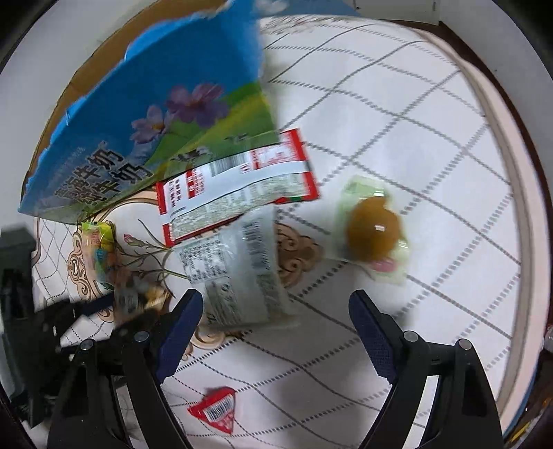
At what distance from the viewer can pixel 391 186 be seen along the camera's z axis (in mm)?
133

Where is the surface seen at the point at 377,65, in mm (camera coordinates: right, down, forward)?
(100, -164, 139)

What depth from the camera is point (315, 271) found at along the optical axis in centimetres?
14.9

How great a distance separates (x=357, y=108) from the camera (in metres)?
0.14

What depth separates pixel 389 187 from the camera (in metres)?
0.13

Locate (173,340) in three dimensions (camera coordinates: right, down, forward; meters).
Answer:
(-0.044, 0.046, 0.077)

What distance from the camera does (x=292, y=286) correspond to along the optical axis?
152 millimetres

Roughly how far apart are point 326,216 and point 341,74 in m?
0.14

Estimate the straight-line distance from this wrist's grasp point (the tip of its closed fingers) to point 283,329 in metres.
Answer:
0.05

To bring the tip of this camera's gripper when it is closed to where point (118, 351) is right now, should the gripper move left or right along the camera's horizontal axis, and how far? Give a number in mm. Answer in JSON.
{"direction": "left", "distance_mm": 67}

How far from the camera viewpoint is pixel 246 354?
0.543 feet

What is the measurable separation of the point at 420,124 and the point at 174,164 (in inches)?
8.02

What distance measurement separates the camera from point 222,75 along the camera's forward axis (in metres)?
0.08

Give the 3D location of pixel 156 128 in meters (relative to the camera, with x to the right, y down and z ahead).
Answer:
(-0.071, -0.064, 0.102)

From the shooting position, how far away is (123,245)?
18.7 cm

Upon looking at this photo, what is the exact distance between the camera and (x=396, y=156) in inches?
5.28

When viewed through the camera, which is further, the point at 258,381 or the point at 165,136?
the point at 258,381

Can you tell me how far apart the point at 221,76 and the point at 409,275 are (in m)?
0.17

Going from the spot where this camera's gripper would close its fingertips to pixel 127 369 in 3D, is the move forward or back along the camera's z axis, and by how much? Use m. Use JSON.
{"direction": "back", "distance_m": 0.078}

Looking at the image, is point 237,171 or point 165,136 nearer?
point 165,136

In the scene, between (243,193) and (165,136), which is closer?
(165,136)

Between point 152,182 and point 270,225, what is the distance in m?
0.12

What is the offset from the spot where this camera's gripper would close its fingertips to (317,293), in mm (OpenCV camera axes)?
(30, 7, 20)

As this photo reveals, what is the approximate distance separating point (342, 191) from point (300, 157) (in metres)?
0.04

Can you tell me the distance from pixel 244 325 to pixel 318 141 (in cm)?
15.7
